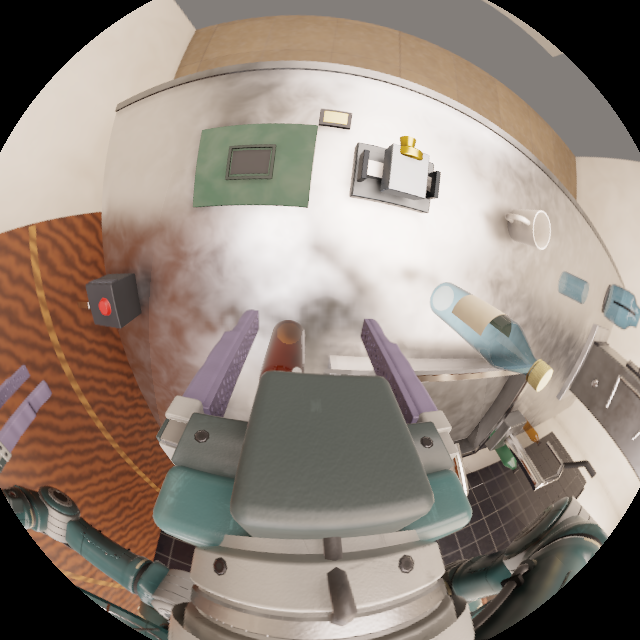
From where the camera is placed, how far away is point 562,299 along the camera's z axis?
395mm

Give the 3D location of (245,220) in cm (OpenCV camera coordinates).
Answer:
(-11.8, -15.7, 30.6)

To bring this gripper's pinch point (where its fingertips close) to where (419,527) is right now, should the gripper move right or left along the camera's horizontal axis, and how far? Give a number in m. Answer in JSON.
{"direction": "right", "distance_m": 0.030}

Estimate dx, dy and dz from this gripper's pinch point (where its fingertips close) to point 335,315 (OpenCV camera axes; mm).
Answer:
(34, -11, 215)

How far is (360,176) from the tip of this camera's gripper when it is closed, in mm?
218

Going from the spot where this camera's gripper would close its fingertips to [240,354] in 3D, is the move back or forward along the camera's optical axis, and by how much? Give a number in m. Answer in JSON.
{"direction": "back", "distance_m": 0.052}

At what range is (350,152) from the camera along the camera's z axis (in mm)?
266

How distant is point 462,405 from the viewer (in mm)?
517

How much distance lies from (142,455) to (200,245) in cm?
79.8

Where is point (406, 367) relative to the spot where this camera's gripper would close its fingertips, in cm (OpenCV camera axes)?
(5.4, 2.3, -5.9)

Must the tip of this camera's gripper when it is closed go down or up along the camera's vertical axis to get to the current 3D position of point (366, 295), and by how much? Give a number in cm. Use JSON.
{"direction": "up", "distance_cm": 4.6}

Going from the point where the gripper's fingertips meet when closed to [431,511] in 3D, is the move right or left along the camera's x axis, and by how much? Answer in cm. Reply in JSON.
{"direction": "right", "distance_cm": 3.4}

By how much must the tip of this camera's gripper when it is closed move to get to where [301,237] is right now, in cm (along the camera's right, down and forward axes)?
(-2.2, -13.2, 15.5)

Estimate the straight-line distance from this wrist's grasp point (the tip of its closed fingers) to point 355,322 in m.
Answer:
0.234

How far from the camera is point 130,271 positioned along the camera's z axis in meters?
0.320

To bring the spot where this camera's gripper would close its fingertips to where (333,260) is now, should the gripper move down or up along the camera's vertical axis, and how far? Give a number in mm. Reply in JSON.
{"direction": "up", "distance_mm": 99}

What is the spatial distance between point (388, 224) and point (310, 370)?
0.311 m

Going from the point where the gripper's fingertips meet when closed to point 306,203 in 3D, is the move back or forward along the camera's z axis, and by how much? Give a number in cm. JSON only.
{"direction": "forward", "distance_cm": 12.2}

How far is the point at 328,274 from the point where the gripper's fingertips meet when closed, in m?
0.200

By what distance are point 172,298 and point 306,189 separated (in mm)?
313
